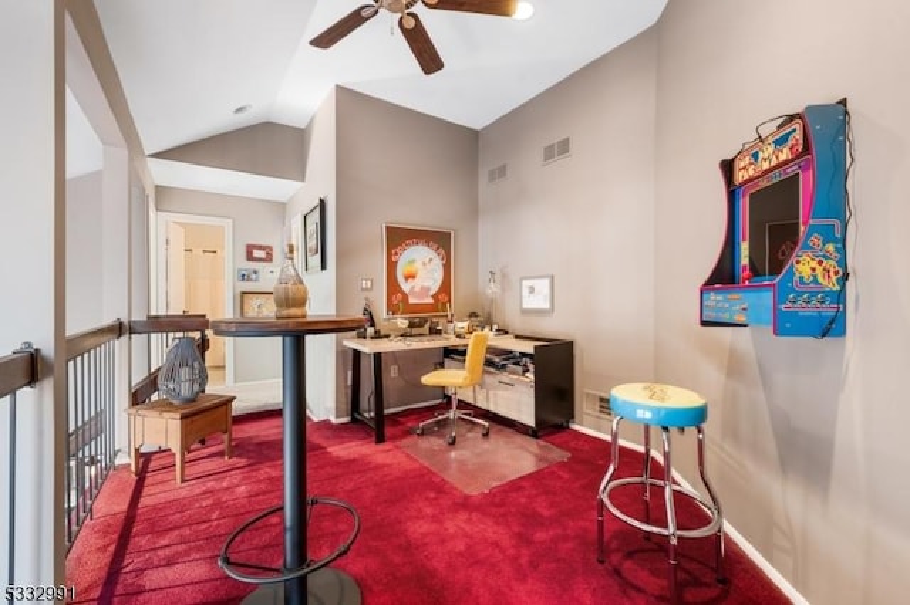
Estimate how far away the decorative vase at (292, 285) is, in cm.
140.1
